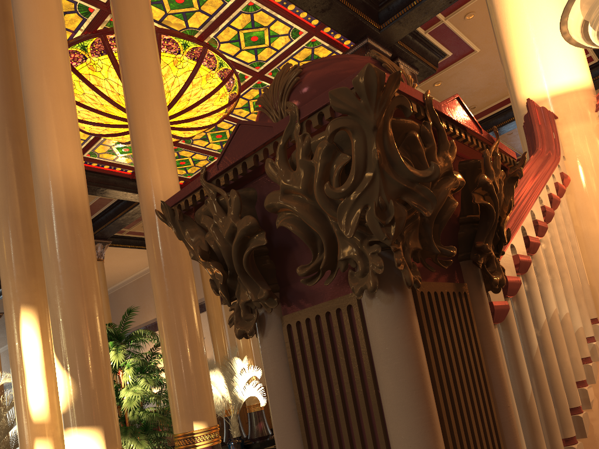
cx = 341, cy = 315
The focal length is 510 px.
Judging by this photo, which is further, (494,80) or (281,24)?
(494,80)

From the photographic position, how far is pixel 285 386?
0.80 metres

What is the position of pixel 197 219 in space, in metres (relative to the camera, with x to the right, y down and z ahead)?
(-0.23, -0.15, 0.82)

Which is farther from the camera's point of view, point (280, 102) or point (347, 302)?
point (280, 102)

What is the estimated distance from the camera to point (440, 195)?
0.69 meters

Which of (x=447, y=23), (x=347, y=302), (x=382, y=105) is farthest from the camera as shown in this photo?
(x=447, y=23)

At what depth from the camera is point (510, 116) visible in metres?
11.3

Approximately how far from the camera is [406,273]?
0.64m

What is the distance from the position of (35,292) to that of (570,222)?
3951mm

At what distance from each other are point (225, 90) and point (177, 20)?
142 centimetres

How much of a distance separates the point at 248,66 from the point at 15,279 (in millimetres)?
5502

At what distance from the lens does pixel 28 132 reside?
370 cm

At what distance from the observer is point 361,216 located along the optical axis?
662 millimetres

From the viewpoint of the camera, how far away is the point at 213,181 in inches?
30.3

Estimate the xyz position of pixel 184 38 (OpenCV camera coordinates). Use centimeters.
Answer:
(-218, -380, 698)

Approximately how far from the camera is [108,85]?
7.16 metres

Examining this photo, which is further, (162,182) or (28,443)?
(162,182)

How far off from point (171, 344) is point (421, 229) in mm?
3731

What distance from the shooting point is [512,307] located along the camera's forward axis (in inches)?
57.1

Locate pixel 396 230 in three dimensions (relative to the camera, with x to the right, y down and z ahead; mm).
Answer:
(71, -107, 641)

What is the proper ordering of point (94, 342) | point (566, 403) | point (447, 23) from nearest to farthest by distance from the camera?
point (566, 403)
point (94, 342)
point (447, 23)

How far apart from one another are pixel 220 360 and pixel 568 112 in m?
10.00

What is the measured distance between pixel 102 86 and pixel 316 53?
3218 mm
